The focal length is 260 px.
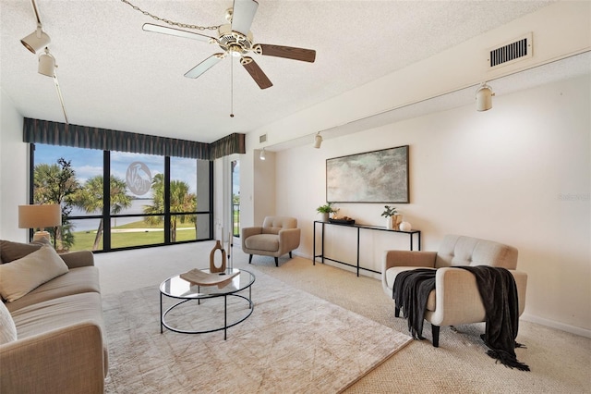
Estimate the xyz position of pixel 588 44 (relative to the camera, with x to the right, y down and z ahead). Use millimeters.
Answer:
(2064, -1069, 1813)

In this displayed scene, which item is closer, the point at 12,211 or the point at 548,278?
the point at 548,278

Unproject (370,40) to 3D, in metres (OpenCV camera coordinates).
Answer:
(0.68, -1.42, 2.33)

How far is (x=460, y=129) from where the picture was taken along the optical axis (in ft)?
9.81

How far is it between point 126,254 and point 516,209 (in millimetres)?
6417

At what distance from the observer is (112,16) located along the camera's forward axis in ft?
6.64

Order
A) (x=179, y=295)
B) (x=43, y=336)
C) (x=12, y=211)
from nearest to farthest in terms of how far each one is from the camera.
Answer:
(x=43, y=336)
(x=179, y=295)
(x=12, y=211)

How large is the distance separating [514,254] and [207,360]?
2.61m

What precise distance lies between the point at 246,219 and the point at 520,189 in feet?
15.2

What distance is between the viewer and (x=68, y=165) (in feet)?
16.9

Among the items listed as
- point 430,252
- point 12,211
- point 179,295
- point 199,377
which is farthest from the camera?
point 12,211

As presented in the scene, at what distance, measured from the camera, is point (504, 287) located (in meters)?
1.97

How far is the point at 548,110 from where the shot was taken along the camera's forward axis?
7.88 feet

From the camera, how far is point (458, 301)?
6.37ft

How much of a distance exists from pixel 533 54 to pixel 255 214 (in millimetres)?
4653

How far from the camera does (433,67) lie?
261cm

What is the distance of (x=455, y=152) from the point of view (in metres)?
3.03

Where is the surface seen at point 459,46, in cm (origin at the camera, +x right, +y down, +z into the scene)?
(154, -141, 242)

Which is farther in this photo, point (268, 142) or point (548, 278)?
point (268, 142)

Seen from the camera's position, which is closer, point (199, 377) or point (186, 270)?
point (199, 377)

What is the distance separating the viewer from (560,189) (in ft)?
7.66

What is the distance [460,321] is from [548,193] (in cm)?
153

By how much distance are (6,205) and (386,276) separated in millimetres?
4900
